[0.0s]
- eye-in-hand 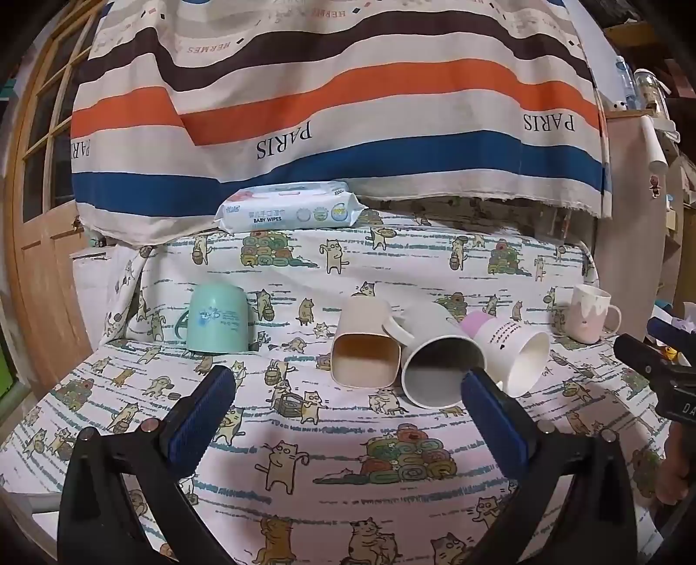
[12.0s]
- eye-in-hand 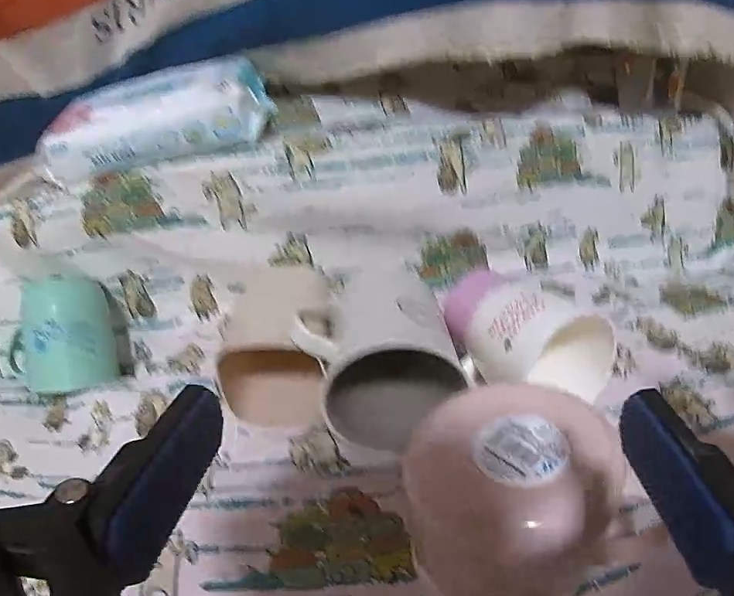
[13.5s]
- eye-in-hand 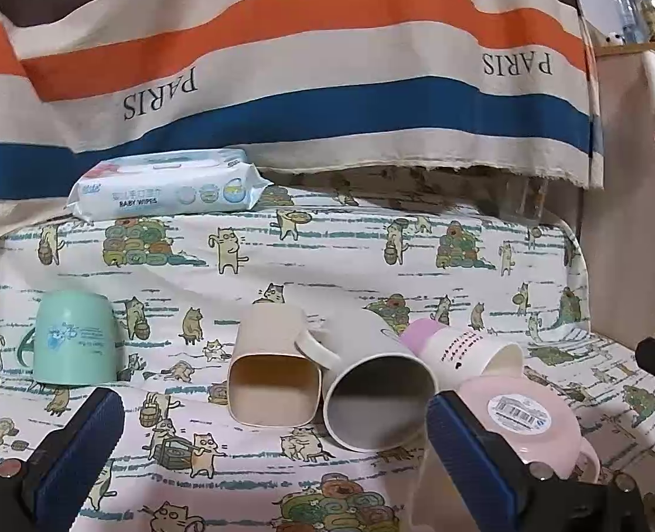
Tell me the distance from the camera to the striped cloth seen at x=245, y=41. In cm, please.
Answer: 37.6cm
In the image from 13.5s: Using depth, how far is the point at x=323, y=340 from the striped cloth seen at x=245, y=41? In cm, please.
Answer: 36.2cm
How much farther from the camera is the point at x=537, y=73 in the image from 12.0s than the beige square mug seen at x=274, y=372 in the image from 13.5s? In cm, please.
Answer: 21.6cm
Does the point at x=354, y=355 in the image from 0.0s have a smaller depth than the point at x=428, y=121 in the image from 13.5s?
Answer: Yes
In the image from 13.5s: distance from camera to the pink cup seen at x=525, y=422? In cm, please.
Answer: 13.8cm
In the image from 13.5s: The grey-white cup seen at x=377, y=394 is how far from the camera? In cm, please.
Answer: 30.1cm
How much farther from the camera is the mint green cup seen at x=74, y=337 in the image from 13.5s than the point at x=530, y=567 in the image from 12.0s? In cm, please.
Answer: 13.4cm
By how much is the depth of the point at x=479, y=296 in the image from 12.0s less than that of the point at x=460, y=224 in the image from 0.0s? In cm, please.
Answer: 16.9cm
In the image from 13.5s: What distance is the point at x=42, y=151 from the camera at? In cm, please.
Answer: 30.2cm
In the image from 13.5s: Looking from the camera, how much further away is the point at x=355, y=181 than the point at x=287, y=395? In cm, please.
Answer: 27.2cm
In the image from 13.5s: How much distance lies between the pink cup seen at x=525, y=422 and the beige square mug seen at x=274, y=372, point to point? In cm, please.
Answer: 22.6cm
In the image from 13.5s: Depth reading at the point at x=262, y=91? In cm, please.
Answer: 40.2cm
